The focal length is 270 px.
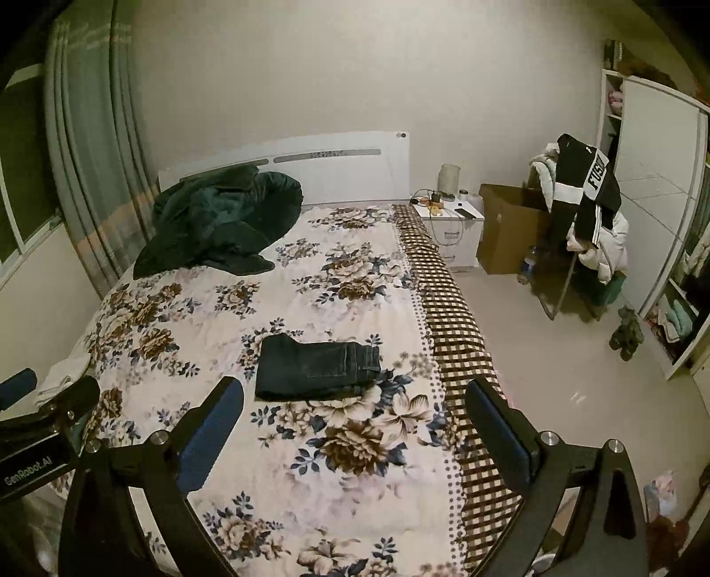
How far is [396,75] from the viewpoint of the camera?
1.19 m

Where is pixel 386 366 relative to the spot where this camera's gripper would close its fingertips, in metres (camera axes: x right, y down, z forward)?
(0.097, 0.142, 0.634)

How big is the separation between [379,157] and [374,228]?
0.53m

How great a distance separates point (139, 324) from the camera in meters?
0.92

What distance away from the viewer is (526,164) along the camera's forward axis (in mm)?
1504

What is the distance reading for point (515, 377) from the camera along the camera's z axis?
4.379ft

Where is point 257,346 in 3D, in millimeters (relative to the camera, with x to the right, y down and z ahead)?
(-304, 140, 843)

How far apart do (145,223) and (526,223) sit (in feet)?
8.31

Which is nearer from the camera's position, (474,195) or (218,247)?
(218,247)

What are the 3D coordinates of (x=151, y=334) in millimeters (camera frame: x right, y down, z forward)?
(-786, 124, 874)

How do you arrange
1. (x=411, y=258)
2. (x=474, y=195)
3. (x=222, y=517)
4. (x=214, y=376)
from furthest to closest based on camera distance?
(x=474, y=195)
(x=411, y=258)
(x=214, y=376)
(x=222, y=517)

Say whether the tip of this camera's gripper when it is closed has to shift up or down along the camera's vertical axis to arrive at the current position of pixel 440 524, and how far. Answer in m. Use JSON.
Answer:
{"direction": "down", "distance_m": 0.438}

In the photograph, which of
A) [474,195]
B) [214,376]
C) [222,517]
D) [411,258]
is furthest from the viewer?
[474,195]

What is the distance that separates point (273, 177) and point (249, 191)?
0.19m

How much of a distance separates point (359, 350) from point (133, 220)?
1684 mm

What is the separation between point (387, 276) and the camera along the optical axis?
107.1cm

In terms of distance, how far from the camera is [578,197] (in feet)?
3.79

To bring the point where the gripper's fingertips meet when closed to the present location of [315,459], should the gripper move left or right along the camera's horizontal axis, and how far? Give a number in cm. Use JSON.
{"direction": "left", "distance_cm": 8.7}

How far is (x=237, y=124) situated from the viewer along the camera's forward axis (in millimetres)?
1361

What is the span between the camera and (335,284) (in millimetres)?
1047

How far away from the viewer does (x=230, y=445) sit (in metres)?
0.60

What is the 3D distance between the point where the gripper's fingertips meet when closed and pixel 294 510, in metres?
0.57

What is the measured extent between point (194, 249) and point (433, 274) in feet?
3.67

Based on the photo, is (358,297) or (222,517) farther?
(358,297)

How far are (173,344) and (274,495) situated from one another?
0.65 m

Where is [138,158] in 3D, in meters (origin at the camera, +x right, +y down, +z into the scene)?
(-1.527, -1.034, 1.324)

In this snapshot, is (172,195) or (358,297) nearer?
(358,297)
